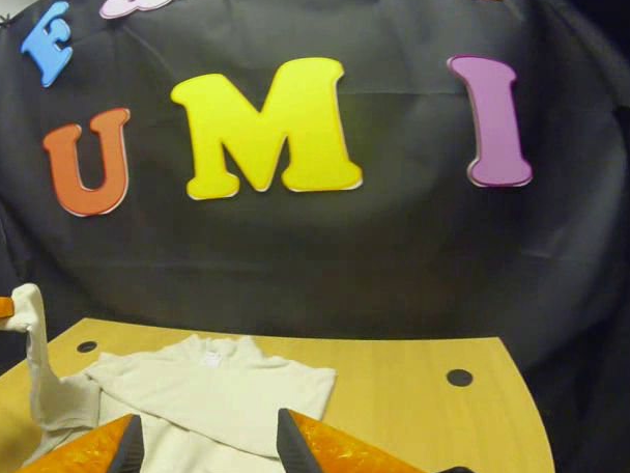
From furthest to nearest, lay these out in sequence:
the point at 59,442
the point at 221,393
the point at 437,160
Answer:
the point at 437,160
the point at 221,393
the point at 59,442

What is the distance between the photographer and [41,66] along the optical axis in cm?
60.2

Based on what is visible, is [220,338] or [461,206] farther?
[220,338]

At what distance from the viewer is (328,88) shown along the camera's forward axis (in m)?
0.590

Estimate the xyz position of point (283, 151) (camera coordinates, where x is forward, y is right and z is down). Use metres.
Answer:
(0.628, -0.053, -0.185)

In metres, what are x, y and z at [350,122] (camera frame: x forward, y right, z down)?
(0.605, 0.081, -0.242)

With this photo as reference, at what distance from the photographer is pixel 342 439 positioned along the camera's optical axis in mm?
109

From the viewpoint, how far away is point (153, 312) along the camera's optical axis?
2.525ft

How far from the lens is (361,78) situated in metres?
0.583

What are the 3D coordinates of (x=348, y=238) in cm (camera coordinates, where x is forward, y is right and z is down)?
(66.4, 6.8, 0.2)

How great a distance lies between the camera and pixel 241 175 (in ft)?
2.123

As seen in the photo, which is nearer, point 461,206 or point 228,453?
point 228,453

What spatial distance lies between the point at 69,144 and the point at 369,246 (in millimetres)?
782

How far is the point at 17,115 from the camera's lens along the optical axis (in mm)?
641

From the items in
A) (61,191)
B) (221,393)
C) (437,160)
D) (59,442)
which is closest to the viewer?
(59,442)

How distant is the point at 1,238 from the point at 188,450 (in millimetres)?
985

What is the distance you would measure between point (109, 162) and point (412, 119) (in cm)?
68.2

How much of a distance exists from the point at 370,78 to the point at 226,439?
74.4 cm

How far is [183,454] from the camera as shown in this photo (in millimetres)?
343

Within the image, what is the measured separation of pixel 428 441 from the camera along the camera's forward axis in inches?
15.90

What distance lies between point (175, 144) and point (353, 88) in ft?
1.292

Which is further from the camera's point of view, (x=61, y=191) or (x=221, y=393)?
(x=61, y=191)

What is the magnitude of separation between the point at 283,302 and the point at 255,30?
676 millimetres
